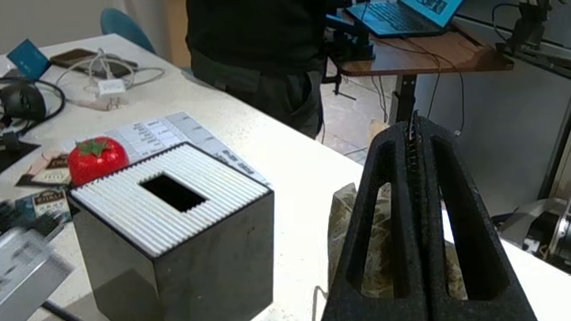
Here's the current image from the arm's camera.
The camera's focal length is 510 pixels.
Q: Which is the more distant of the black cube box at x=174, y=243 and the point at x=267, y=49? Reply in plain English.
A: Comparing the point at x=267, y=49 and the black cube box at x=174, y=243, the more distant object is the point at x=267, y=49.
